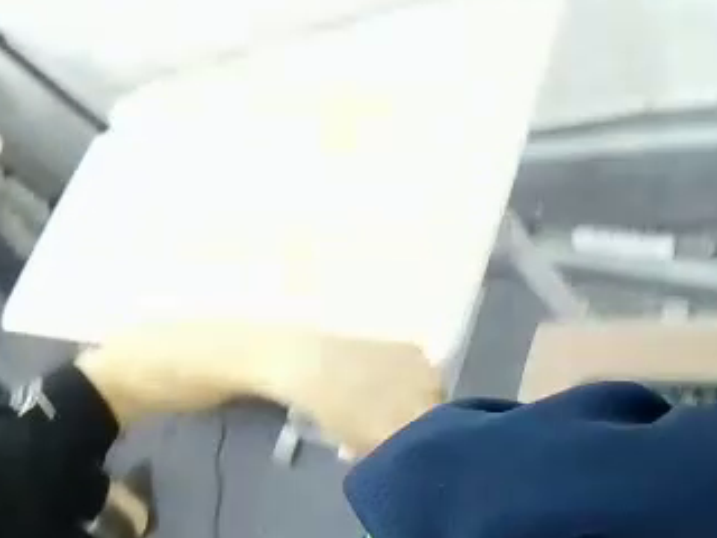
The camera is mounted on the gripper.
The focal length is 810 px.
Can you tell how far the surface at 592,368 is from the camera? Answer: 74cm
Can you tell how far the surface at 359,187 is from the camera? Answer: 110cm
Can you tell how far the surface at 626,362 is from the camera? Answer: 72cm
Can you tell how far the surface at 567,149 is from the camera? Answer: 212cm
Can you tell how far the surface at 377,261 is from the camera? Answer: 100cm
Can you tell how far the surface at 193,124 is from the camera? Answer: 150cm
